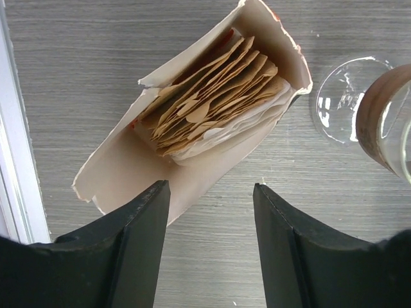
What distance separates the surface at (316, 214) from the camera?
[a] 29.2 cm [b] 43.4 cm [c] 64.4 cm
[a] 29.2 cm
Range to the surface at (375, 203)?
[a] 19.3 cm [b] 28.3 cm
[b] 28.3 cm
How much distance separates the camera from the surface at (115, 182)?
[a] 16.3 cm [b] 32.5 cm
[a] 16.3 cm
Checking: how far is the surface at (3, 93) from my camera right now?
[a] 28.8 cm [b] 46.4 cm [c] 74.7 cm
[a] 28.8 cm
Compute the depth of the surface at (320, 175) in camera coordinates.
[a] 27.8 cm [b] 17.4 cm
[a] 27.8 cm
